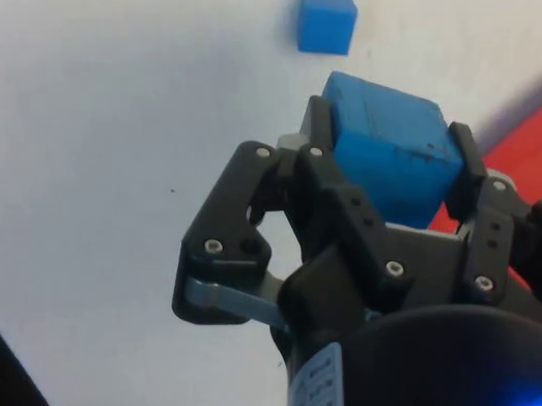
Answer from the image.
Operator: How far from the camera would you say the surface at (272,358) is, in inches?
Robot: About 23.2 inches
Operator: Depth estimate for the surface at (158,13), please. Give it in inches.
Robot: About 15.0 inches
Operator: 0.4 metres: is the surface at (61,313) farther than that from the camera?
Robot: Yes
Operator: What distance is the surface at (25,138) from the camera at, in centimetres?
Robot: About 42.9 centimetres
